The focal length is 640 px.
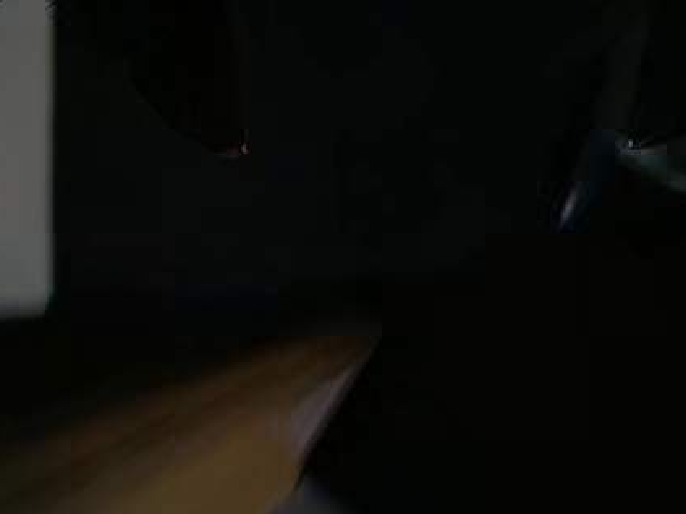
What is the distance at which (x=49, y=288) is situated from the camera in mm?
742

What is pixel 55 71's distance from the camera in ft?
2.415

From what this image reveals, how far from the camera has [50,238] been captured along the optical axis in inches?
29.09

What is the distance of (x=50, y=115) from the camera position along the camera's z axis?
0.739 meters
